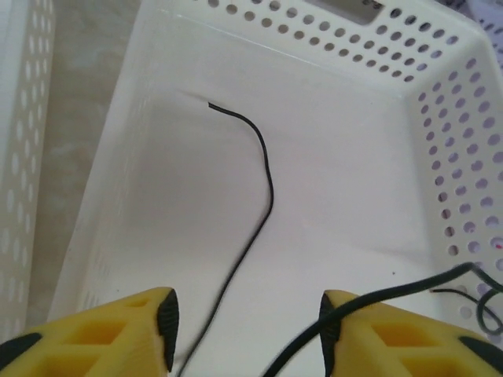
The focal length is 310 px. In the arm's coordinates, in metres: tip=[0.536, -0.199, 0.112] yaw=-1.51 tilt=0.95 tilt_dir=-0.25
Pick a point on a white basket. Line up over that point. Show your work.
White basket: pixel (376, 107)
Going straight down, the gripper lands at: (183, 316)
Error right in the image: about 0.162 m
Error up in the image: about 0.185 m
Image right, in the arm's axes = (cos(yaw), sin(yaw)) = (cos(-1.51), sin(-1.51)) = (0.061, -0.998)
Image up, in the arm's axes = (-sin(yaw), cos(yaw)) = (0.998, 0.061)
Move = error right * image right + error up * image up = 0.162 * (0.061, -0.998) + 0.185 * (0.998, 0.061) = (0.195, -0.150) m
Target = tip + move = (0.536, -0.199) + (0.195, -0.150) = (0.731, -0.349) m
Distance to move = sqrt(0.195^2 + (-0.150)^2) = 0.246 m
Lined up before the move (within 0.02 m)? 0.246 >= 0.02, so no
